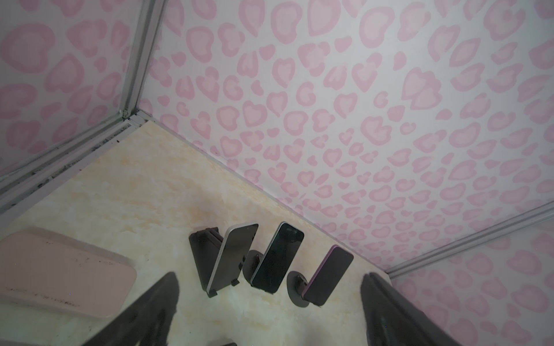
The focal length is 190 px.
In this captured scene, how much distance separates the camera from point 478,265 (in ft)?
2.300

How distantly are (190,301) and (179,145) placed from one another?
37.9 centimetres

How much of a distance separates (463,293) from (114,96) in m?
1.270

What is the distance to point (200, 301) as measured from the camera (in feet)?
1.212

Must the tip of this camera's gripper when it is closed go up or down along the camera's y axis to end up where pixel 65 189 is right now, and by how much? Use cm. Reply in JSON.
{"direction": "up", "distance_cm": 2.4}

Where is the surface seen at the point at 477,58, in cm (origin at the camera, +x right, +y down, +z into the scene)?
(47.3, -24.3, 44.0)

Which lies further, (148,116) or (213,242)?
(148,116)

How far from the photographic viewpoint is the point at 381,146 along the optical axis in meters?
0.578

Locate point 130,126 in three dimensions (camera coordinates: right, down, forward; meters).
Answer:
(-0.372, -0.115, 0.516)

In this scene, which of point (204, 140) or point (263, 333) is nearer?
point (263, 333)

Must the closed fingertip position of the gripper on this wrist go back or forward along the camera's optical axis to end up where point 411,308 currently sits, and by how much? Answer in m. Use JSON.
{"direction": "back", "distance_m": 0.025}

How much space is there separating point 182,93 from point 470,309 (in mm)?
1146

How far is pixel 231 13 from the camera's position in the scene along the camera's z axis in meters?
0.433

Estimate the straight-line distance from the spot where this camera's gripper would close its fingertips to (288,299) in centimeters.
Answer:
46.9

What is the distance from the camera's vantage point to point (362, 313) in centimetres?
62.3

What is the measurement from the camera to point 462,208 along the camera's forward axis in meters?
0.674

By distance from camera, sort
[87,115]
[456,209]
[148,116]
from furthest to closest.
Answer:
[456,209] → [148,116] → [87,115]

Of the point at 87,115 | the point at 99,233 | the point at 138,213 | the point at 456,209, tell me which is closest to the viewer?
the point at 99,233

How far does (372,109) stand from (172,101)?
1.833 feet

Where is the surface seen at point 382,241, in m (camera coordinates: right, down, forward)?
(0.474, 0.270, 0.808)

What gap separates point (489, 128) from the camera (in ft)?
1.707

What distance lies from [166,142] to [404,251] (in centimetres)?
99.8

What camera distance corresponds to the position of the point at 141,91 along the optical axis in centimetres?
54.3

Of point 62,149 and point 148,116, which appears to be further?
point 148,116

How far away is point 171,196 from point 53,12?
33.3cm

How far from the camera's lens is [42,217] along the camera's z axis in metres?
0.303

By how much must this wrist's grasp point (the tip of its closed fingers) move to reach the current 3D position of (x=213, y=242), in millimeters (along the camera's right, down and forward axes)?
(-114, 84, 305)
